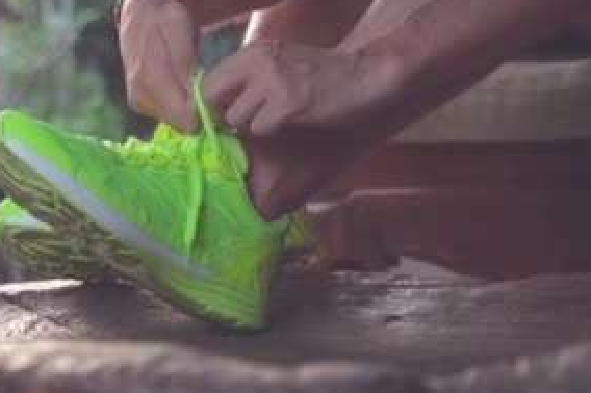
Input: Find the distance between the green shoelace at column 177, row 156 and the camera. Measure in m. Roughly is fine.
Output: 1.5
Input: What's the distance to point column 196, row 387 from the camera position (m)? Roughly is fine.
Output: 1.1
Input: Along the viewing direction, how far away is point column 494, row 7 (m)? Roughly is fine.
Output: 1.4
Input: How far is point column 533, row 238 from me, looking through this camera (m)? Roughly is fine.
Output: 1.9
Input: Could you tell me how far apart the green shoelace at column 177, row 156 and point column 92, row 385 really are (m)? Roughly is fine.
Output: 0.4
Input: Distance of point column 92, row 385 from the lens (m)? Roughly is fine.
Output: 1.1
Input: Report the point-to-point distance between point column 196, row 387 and point column 494, row 7. Measure in m. Roughly is fine.
Output: 0.4
